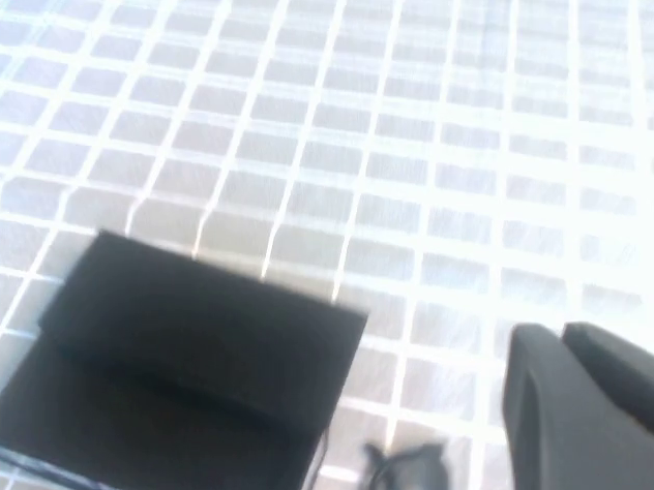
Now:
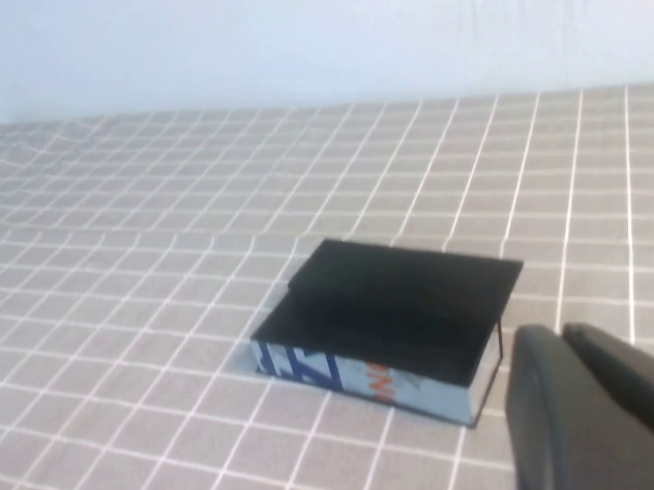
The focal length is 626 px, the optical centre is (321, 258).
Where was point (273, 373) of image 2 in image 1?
[16, 466]
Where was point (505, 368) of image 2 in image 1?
[328, 468]
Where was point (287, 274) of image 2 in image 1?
[48, 264]
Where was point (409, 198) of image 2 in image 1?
[229, 132]
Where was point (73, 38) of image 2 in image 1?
out of view
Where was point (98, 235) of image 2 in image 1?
out of view
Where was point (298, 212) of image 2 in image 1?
[69, 136]
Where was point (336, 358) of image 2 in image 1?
[102, 485]
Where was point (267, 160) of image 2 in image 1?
[26, 18]
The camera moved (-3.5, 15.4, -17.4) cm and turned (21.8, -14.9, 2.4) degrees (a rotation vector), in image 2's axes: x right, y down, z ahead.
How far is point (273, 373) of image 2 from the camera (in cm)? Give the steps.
In image 1: (16, 466)
Lens distortion: small
With the camera's turn undone = (16, 466) rotated by (-21.8, 14.9, -2.4) degrees = (170, 760)
Shift in y = 760 - 373 = 387 px
Pixels from centre = 760 - 258 = 502 px
Depth = (focal length * move down - pixels from centre * move ahead) / shift = (626 * 15.4 - 502 * (-17.4)) / 387 = (9640.4 - (-8734.8)) / 387 = 18375.2 / 387 = 47.5 cm
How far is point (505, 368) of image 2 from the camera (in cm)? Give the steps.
In image 1: (328, 468)
Lens distortion: small
With the camera's turn undone = (328, 468) rotated by (-21.8, 14.9, -2.4) degrees = (538, 806)
Shift in y = 806 - 368 = 438 px
Pixels from centre = 806 - 258 = 548 px
Depth = (focal length * move down - pixels from centre * move ahead) / shift = (626 * 15.4 - 548 * (-17.4)) / 438 = (9640.4 - (-9535.2)) / 438 = 19175.6 / 438 = 43.8 cm
